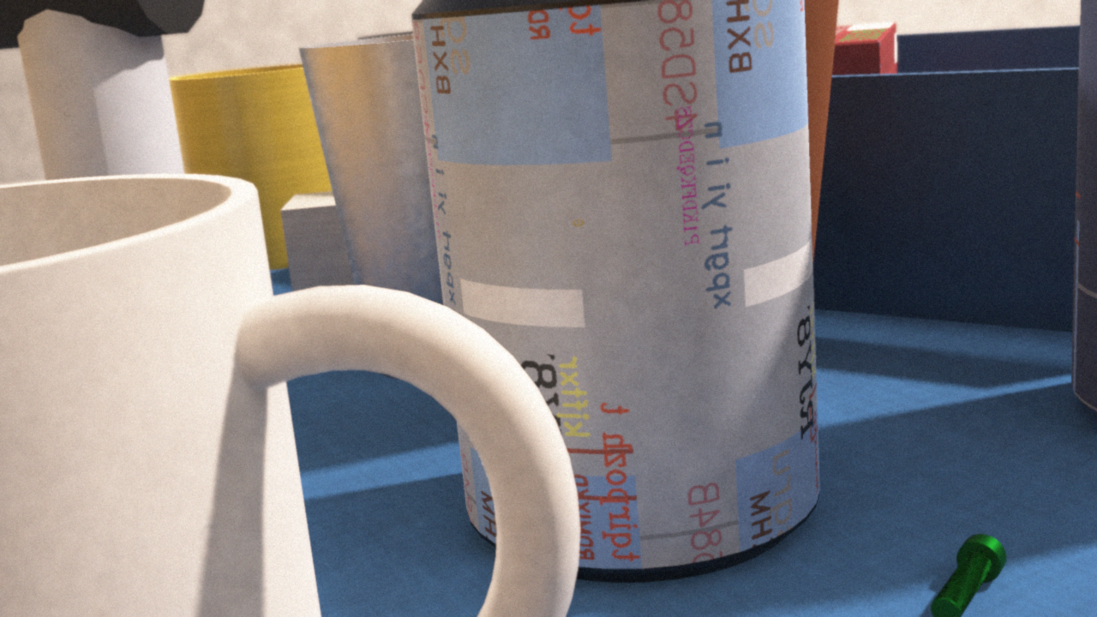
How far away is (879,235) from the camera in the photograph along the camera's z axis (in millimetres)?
376

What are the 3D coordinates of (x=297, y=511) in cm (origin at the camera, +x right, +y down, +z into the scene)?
(-3.2, 2.6, 15.5)

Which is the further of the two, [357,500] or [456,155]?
[357,500]

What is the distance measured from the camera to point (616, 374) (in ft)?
0.691

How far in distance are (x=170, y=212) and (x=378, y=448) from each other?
14.0 cm

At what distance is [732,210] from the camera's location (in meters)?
0.208

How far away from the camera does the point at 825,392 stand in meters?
0.317

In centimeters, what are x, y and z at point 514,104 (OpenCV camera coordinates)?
(-0.6, -3.4, 20.3)

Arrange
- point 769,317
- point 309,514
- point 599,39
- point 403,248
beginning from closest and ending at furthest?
point 599,39, point 769,317, point 309,514, point 403,248

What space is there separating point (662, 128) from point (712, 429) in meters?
0.055

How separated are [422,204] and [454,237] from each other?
0.385ft

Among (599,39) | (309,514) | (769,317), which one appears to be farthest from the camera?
(309,514)

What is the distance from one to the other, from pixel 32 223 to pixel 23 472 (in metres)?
0.075

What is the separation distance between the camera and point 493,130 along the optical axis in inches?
8.15

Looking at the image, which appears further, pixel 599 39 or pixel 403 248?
pixel 403 248

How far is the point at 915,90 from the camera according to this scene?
0.357 meters

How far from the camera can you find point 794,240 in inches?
8.68

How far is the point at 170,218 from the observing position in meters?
0.175

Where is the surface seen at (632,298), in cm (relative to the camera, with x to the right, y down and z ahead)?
(1.4, -0.2, 20.7)

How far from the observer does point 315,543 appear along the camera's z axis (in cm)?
25.4

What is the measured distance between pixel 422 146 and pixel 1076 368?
0.577 feet

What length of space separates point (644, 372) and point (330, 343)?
8.5 cm

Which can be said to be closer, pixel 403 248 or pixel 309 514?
pixel 309 514
